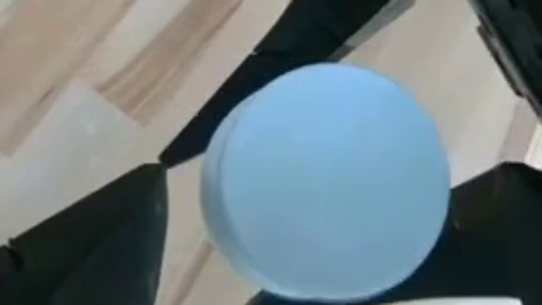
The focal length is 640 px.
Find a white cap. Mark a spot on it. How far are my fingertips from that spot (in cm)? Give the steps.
Where the fingertips would meet: at (349, 196), depth ≈ 10.9 cm
White cap: at (327, 181), depth ≈ 9.6 cm
Forward = object depth - fingertip depth = 9.6 - 10.9 = -1.3 cm
Right of the fingertips ≈ -0.5 cm
Down from the fingertips ≈ -0.4 cm
Straight-line distance = √(forward² + right² + down²) = √((-1.3)² + (-0.5)² + (-0.4)²) = 1.4 cm
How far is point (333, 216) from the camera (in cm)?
9.5
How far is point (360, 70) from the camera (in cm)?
10.0
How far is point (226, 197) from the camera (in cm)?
9.2
